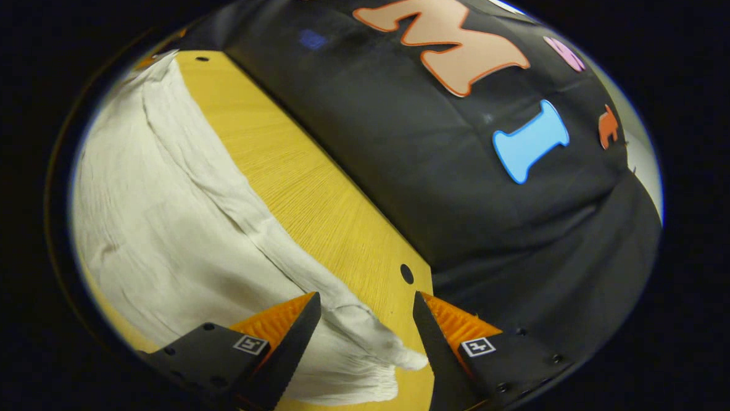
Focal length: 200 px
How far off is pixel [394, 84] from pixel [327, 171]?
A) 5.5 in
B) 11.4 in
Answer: B
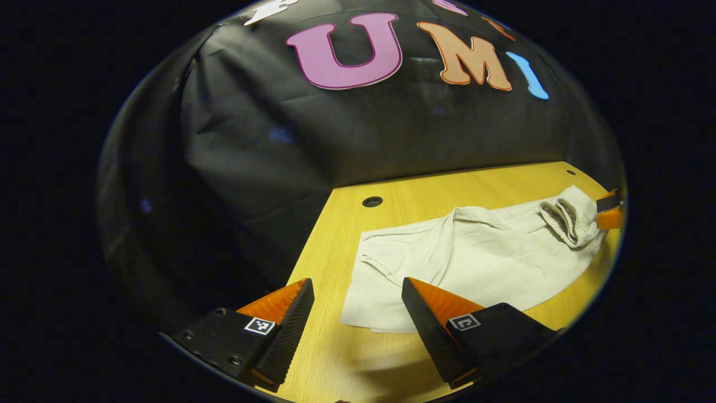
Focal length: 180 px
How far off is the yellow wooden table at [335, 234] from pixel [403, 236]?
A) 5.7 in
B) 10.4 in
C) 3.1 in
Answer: A
